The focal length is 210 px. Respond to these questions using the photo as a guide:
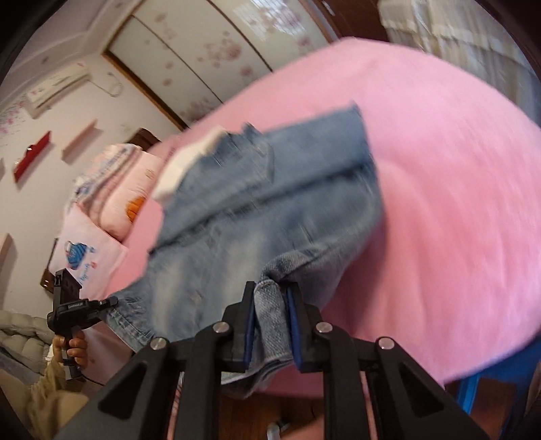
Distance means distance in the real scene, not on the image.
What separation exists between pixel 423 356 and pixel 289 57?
228.7cm

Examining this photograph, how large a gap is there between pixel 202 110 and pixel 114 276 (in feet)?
7.092

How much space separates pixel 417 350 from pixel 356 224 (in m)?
0.139

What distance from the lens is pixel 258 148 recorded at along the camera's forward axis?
0.449m

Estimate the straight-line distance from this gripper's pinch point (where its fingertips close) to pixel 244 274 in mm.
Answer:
137

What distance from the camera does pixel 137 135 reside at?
61.94 inches

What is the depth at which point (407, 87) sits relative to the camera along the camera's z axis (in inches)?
10.63

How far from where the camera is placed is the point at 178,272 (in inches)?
14.18

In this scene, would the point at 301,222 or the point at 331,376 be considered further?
the point at 301,222

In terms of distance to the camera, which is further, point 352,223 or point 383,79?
point 383,79

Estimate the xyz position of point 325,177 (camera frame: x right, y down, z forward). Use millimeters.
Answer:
(74, -76, 268)

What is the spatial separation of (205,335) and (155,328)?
336mm

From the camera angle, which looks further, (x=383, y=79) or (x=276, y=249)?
(x=383, y=79)

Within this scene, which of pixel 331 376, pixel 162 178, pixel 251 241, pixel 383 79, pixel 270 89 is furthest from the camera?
pixel 270 89

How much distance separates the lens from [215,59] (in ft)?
5.016

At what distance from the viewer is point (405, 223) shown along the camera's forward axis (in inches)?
7.05

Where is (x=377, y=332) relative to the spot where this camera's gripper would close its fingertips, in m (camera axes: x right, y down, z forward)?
(0.093, 0.051, 0.022)

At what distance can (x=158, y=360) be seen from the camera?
5.4 cm

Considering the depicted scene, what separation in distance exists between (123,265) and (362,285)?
847 millimetres

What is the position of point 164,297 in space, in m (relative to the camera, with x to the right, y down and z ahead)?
(-0.201, 0.120, 0.346)

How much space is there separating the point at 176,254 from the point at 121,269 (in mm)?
490

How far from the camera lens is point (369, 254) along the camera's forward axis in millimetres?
188

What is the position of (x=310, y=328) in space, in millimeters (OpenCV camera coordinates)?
(16, 38, 75)

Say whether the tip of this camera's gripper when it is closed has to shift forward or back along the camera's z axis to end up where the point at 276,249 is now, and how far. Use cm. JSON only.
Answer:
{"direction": "forward", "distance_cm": 11.8}

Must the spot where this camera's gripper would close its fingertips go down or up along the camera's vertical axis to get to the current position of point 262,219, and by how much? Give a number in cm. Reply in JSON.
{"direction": "up", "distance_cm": 5.6}

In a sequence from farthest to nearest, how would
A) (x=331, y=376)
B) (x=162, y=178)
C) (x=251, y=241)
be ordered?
(x=162, y=178) > (x=251, y=241) > (x=331, y=376)

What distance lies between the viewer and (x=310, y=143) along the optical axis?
33.8 cm
